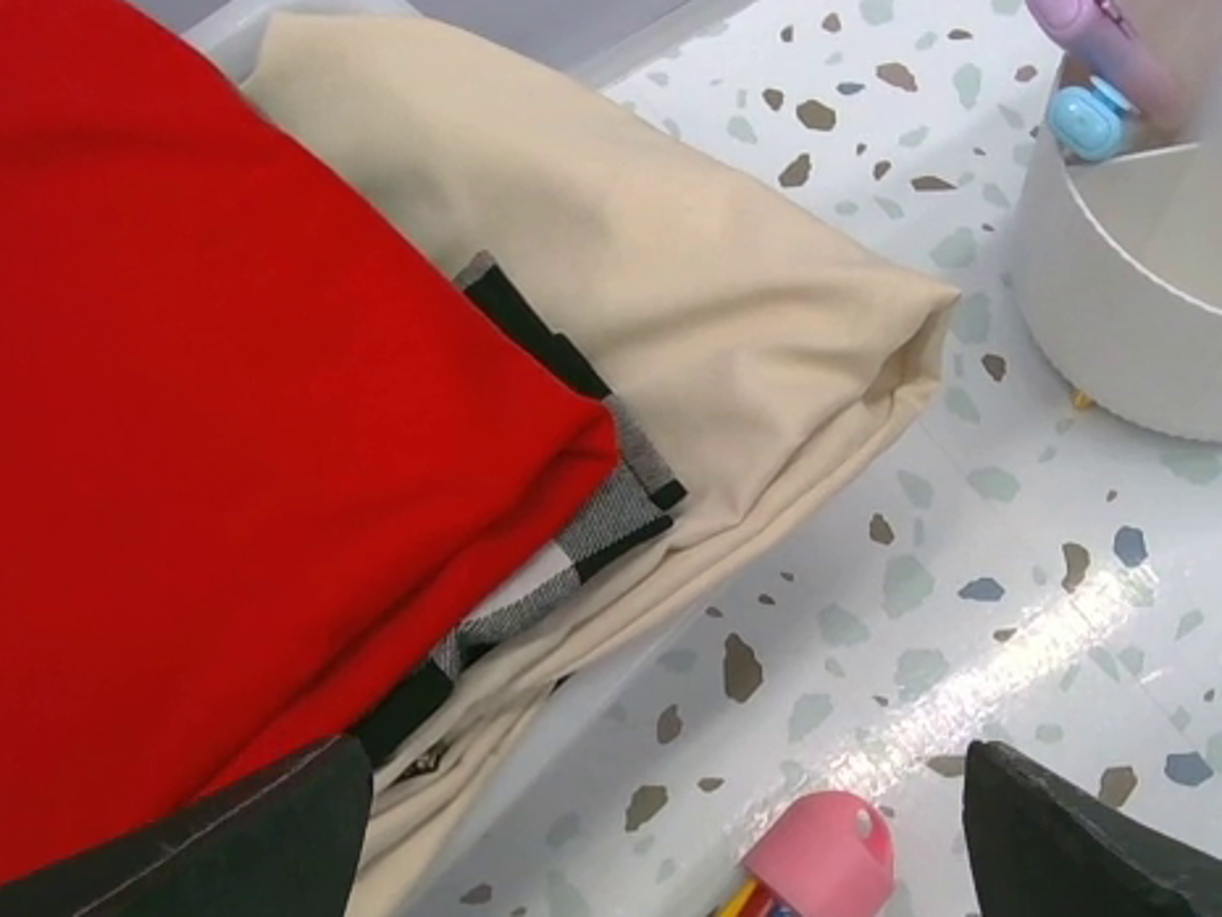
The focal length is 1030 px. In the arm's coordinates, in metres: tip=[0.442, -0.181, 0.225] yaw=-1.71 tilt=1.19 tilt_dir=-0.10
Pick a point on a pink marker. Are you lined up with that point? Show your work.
Pink marker: pixel (1073, 6)
Going straight down, the gripper lands at: (741, 868)
Offset right in the picture ≈ 0.102 m
Offset up in the picture ≈ 0.221 m
Picture right, in the arm's axes = (cos(yaw), sin(yaw)) = (cos(-1.71), sin(-1.71)) = (-0.139, -0.990)
Picture up, in the arm's axes = (-sin(yaw), cos(yaw)) = (0.990, -0.139)
Move = offset right * picture right + offset up * picture up = 0.102 * (-0.139, -0.990) + 0.221 * (0.990, -0.139) = (0.205, -0.132) m
Goal = tip + move = (0.442, -0.181) + (0.205, -0.132) = (0.647, -0.313) m
Distance to move = sqrt(0.205^2 + (-0.132)^2) = 0.244 m
Lined up (within 0.02 m)? 0.244 >= 0.02, so no
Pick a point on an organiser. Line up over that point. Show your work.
Organiser: pixel (1170, 308)
Going straight down, the gripper lands at: (741, 868)
Offset right in the picture ≈ 0.134 m
Offset up in the picture ≈ 0.155 m
Picture right, in the arm's axes = (cos(yaw), sin(yaw)) = (cos(-1.71), sin(-1.71)) = (-0.139, -0.990)
Picture up, in the arm's axes = (-sin(yaw), cos(yaw)) = (0.990, -0.139)
Move = offset right * picture right + offset up * picture up = 0.134 * (-0.139, -0.990) + 0.155 * (0.990, -0.139) = (0.135, -0.154) m
Goal = tip + move = (0.442, -0.181) + (0.135, -0.154) = (0.577, -0.335) m
Distance to move = sqrt(0.135^2 + (-0.154)^2) = 0.205 m
Lined up before moving (within 0.02 m)? 0.205 >= 0.02, so no
